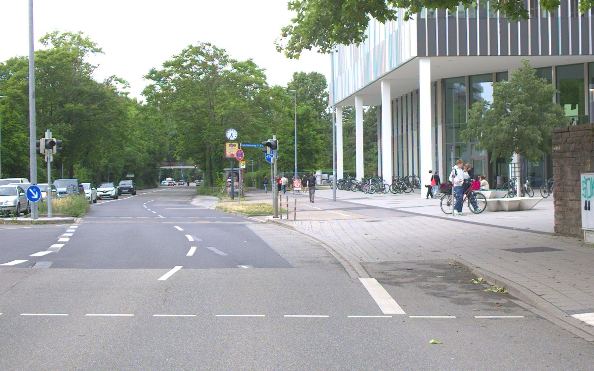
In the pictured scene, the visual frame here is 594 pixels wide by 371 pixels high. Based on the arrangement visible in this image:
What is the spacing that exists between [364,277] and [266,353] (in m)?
7.87

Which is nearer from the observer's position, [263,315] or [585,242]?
[263,315]

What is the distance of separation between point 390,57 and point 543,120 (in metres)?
27.9

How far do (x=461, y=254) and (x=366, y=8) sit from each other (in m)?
5.18

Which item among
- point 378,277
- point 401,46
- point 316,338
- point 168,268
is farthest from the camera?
point 401,46

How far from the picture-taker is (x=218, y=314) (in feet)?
40.5

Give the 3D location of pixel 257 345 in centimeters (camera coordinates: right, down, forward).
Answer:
(-35, 143, 991)

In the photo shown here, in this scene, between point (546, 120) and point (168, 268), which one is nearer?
point (168, 268)

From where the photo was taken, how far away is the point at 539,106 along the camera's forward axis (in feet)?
158

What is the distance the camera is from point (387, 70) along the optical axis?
7600cm

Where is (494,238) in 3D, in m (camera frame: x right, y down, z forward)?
(4.38, 1.17, 24.60)

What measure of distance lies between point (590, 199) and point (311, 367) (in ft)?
49.2

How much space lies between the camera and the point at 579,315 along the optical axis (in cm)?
1220

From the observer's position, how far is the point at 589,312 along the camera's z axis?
1235 centimetres

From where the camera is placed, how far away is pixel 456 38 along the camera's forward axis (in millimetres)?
63254

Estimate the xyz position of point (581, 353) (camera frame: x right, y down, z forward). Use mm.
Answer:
(2458, 1442, 9539)

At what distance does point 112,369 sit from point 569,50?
58430 mm

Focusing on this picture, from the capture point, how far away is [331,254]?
22.5m

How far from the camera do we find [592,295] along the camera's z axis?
13620 millimetres

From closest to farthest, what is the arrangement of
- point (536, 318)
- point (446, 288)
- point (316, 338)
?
point (316, 338) < point (536, 318) < point (446, 288)

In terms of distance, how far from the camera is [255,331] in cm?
1098

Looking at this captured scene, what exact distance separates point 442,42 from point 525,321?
52.5 meters

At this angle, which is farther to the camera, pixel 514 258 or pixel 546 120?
pixel 546 120
